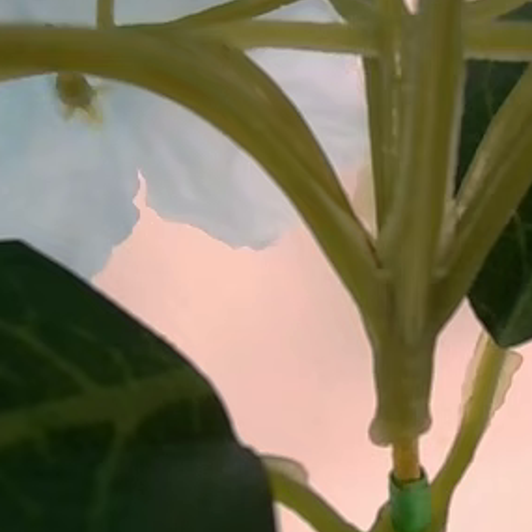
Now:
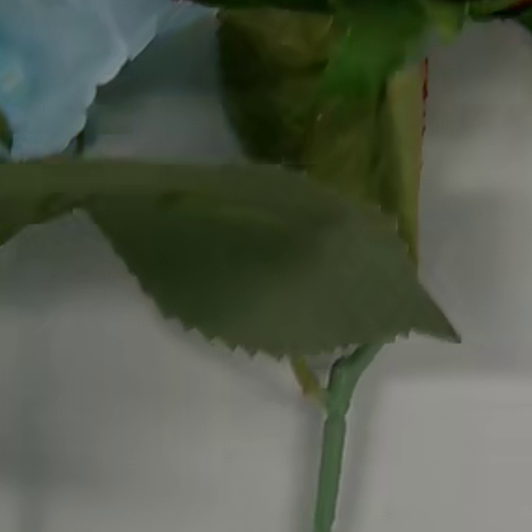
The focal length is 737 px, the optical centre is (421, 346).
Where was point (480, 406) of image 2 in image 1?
out of view
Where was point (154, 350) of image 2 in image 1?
out of view
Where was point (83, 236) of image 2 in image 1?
out of view
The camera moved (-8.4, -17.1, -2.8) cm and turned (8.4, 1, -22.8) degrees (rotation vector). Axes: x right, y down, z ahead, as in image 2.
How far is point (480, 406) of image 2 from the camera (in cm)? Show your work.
In image 1: out of view, so can't triangulate
Estimated depth ≈ 17.4 cm
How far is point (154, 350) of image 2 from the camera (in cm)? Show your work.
In image 1: out of view, so can't triangulate
Estimated depth ≈ 17.8 cm
